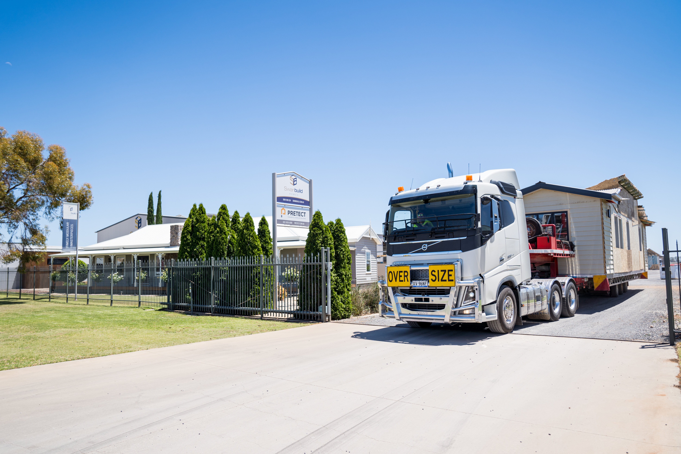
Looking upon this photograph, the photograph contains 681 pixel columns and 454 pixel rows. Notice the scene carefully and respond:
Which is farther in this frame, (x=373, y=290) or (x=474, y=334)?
(x=373, y=290)

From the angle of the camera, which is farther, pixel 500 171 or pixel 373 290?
pixel 373 290

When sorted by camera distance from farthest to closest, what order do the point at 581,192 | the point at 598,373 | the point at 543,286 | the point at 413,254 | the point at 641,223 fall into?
the point at 641,223 → the point at 581,192 → the point at 543,286 → the point at 413,254 → the point at 598,373

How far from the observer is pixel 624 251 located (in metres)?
16.4

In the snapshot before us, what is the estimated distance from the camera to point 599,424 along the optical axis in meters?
4.32

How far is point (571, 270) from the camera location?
13.8 metres

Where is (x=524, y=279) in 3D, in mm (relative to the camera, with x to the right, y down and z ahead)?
(4503, 1285, 10523)

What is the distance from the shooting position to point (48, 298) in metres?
24.6

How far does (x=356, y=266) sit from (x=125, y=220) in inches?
1061

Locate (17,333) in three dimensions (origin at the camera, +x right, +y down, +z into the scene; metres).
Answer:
(-8.52, 2.80, 11.34)

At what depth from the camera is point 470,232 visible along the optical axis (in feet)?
29.1

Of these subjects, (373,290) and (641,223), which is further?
(641,223)

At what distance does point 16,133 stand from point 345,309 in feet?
66.8

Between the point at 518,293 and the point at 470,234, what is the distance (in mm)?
2445

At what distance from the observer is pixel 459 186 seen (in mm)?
9219

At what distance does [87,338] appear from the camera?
10398 millimetres

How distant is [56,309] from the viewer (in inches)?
723

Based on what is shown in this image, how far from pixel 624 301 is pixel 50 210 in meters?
27.8

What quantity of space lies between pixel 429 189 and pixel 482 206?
1.25 m

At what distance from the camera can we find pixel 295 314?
13.5 m

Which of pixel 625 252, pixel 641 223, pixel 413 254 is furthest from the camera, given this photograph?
pixel 641 223

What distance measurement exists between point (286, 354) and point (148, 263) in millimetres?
13731

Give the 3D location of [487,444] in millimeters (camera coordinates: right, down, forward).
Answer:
(1332, 1972, 3898)
